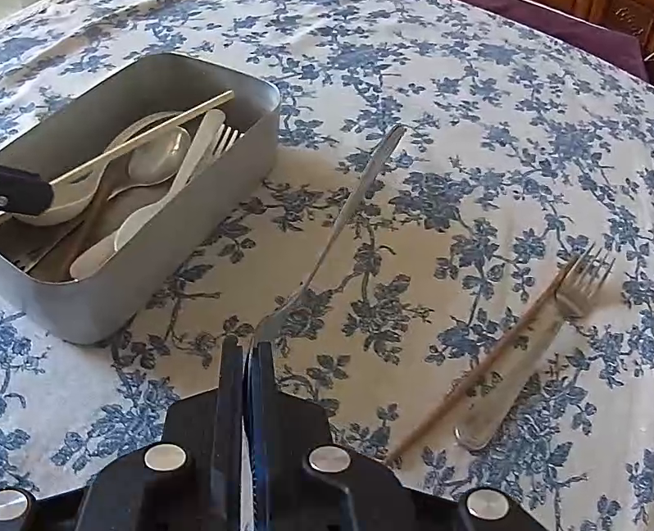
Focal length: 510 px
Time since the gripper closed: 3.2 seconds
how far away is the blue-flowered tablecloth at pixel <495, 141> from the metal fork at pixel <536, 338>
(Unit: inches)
7.8
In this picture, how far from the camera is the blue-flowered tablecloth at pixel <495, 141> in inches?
16.3
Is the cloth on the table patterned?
Yes, it is
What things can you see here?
Metal box, forks, spoons, chopsticks, patterned tablecloth, black gripper
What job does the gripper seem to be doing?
It seems to be sorting utensils between the table and a metal container.
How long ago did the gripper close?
The gripper closed 3.2 seconds ago.
